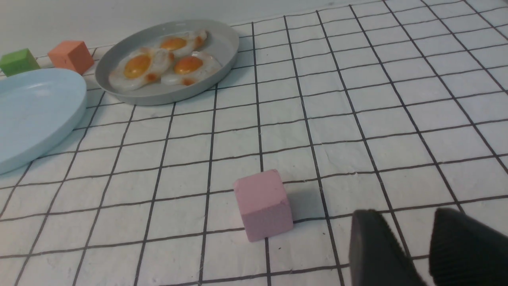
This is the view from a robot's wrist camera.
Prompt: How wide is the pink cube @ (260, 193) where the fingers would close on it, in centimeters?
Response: 3

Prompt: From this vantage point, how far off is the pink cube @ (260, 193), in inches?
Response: 10

